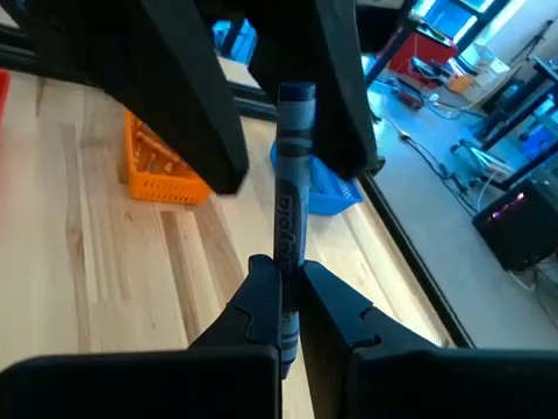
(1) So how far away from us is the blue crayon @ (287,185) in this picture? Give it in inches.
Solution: 3.5 in.
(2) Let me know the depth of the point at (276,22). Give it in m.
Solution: 0.113 m.
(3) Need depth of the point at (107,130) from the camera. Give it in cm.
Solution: 48.7 cm.
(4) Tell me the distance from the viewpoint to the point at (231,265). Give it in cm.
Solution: 45.3 cm.
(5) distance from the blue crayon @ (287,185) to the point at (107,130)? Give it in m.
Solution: 0.471 m.
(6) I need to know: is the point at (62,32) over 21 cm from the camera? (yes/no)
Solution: No.
